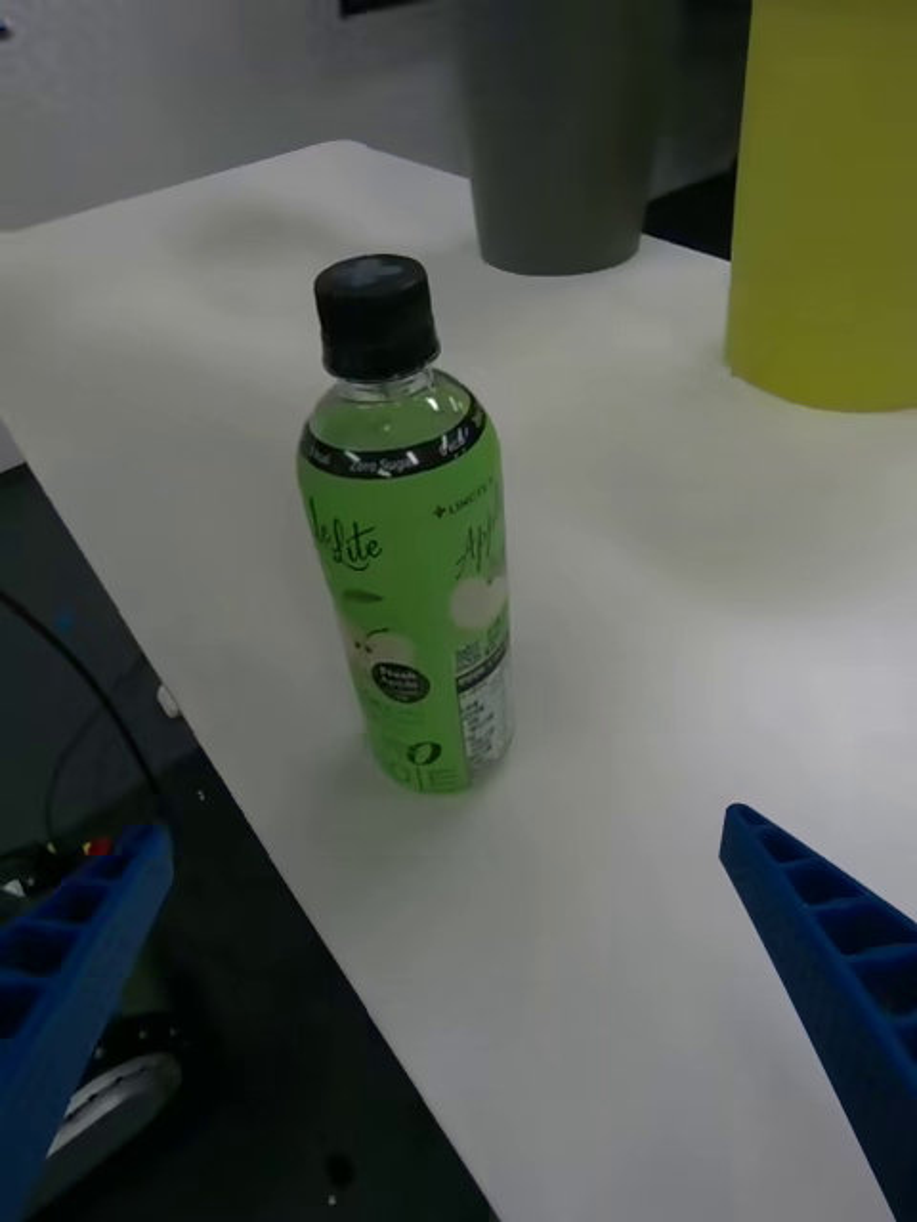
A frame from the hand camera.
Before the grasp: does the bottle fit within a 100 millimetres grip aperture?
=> yes
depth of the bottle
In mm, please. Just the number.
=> 207
